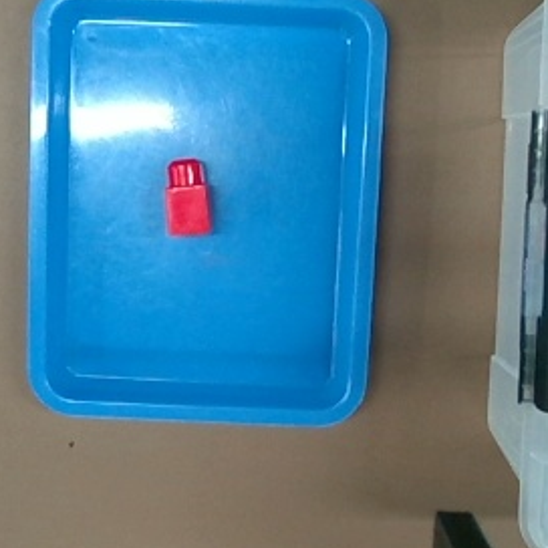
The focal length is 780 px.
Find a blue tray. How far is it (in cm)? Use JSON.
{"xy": [238, 323], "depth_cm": 63.1}
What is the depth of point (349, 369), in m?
0.605
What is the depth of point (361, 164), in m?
0.591
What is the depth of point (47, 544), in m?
0.653
